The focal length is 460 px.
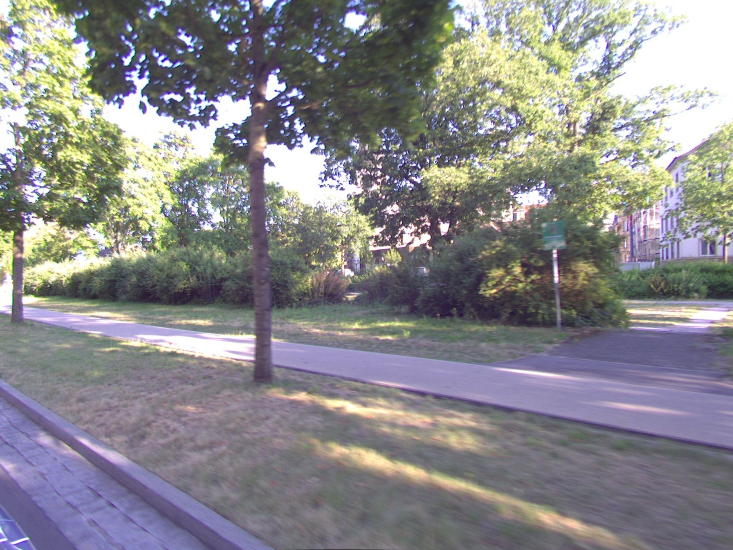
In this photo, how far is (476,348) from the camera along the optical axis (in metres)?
7.70

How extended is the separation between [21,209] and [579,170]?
2660cm

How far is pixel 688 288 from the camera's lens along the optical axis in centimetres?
2233

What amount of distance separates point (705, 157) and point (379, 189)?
2543 cm

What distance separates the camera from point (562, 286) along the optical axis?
9.01m

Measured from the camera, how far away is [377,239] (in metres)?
46.2

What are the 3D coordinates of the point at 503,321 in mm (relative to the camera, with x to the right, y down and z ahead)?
(2885, 969, 9825)

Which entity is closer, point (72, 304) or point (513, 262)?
point (513, 262)

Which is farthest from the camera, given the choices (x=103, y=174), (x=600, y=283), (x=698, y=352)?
(x=103, y=174)

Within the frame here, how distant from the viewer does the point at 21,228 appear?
1128cm

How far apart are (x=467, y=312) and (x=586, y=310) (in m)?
2.52

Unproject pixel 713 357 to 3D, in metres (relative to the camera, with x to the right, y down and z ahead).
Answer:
(4.64, 1.07, 6.35)

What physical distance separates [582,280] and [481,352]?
10.2 ft

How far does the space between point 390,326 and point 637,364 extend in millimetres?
5086

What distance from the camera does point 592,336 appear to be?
26.7ft

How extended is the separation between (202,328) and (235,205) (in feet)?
182

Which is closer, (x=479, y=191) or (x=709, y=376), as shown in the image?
(x=709, y=376)

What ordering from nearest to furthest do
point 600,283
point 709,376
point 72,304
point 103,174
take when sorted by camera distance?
point 709,376 → point 600,283 → point 103,174 → point 72,304

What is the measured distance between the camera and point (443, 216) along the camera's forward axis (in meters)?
46.6

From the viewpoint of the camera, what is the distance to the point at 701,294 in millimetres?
21776

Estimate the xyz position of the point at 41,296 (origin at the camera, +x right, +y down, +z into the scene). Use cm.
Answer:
(-2399, 154, 3268)

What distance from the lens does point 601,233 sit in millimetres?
9050

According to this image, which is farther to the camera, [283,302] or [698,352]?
[283,302]
